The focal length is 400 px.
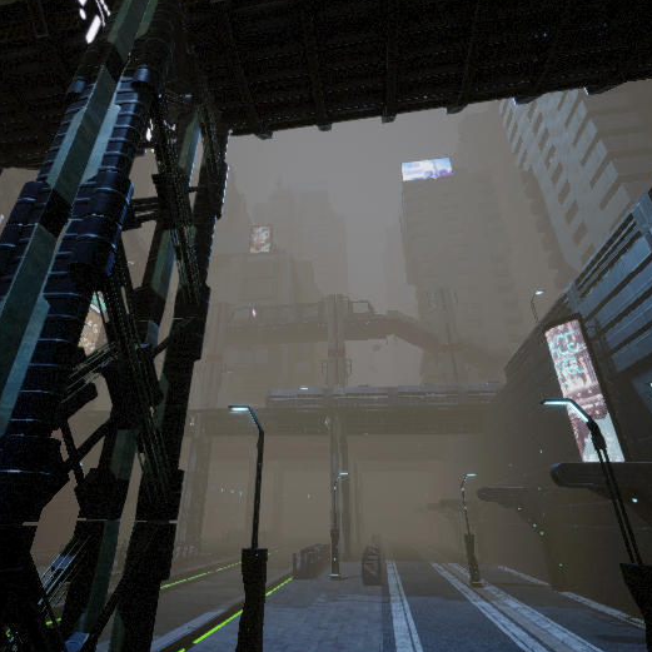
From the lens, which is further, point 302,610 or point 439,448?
point 439,448

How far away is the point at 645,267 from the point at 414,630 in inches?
570

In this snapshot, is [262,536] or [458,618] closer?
[458,618]

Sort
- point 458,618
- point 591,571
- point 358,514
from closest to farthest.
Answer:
point 458,618
point 591,571
point 358,514

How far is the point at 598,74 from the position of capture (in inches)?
287

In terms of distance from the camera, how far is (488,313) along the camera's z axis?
67349 millimetres

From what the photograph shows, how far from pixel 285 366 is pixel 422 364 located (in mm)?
23046

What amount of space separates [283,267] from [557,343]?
59.9m

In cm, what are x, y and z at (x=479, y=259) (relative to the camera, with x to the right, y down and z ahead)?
(2665, -1185, 7170)

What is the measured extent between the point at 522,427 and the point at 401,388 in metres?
12.1

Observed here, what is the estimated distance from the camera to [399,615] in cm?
1584

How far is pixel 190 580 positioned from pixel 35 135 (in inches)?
1172

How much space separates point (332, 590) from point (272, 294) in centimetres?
5603

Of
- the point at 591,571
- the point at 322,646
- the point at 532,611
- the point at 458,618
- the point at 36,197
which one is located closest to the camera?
the point at 36,197

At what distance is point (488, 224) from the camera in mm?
74499

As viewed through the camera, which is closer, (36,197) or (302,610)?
(36,197)

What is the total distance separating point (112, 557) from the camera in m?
5.44

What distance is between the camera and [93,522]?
17.6 ft

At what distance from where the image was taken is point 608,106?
42.0 m

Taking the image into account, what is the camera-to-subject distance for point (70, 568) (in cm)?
496

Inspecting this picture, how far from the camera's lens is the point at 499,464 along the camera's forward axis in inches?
1334

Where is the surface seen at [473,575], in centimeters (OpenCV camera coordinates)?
(784, 1334, 2310)

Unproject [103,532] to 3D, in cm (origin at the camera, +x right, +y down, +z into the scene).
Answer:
(-299, 275, 532)
